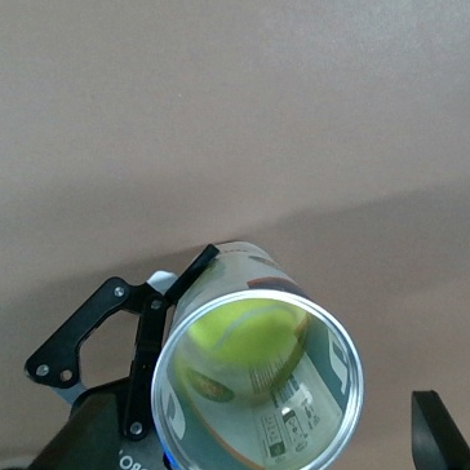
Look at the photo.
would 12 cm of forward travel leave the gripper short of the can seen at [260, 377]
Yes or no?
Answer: no
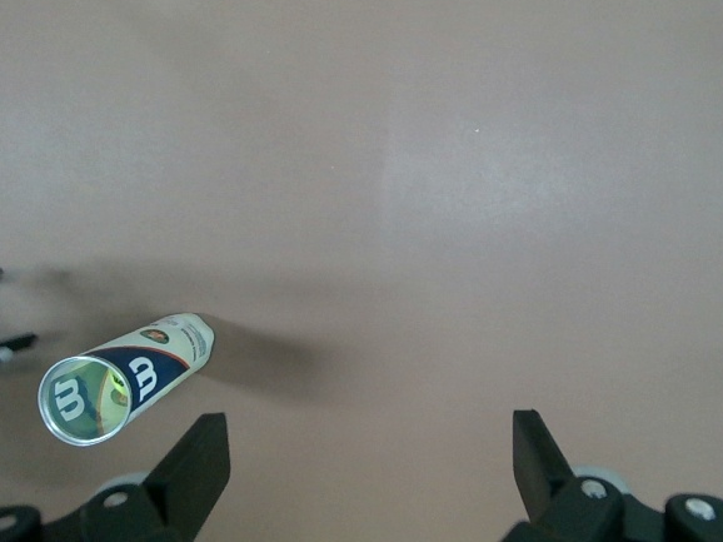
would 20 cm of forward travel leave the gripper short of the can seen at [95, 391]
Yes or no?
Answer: yes
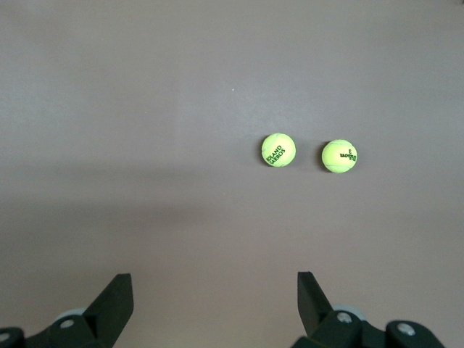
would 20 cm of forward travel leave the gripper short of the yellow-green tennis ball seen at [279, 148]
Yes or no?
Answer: yes
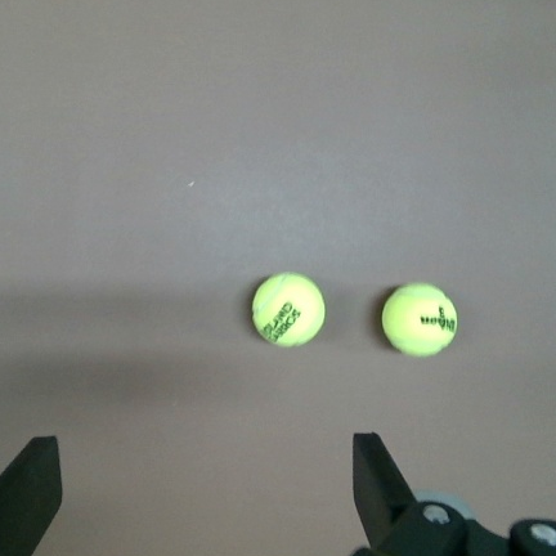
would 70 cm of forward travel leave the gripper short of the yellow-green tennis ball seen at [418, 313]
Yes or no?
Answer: no
